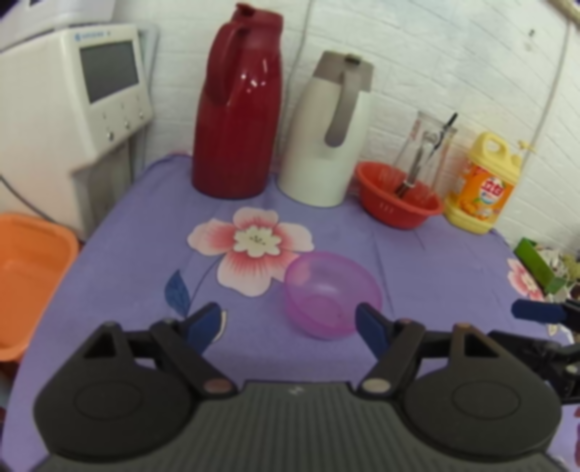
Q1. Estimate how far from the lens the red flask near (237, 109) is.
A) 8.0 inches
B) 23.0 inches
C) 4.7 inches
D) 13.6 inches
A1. D)

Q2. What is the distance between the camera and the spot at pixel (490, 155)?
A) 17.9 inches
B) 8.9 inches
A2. A)

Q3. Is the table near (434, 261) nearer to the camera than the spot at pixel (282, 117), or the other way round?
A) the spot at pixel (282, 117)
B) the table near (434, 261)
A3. B)

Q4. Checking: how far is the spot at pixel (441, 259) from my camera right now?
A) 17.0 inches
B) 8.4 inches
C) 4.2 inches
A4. A)

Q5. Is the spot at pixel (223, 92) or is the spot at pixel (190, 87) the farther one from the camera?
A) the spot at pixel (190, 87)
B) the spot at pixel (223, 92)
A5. A)

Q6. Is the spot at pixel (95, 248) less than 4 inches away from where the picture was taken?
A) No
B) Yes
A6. A)

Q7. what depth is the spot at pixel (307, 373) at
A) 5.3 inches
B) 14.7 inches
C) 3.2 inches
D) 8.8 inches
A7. D)

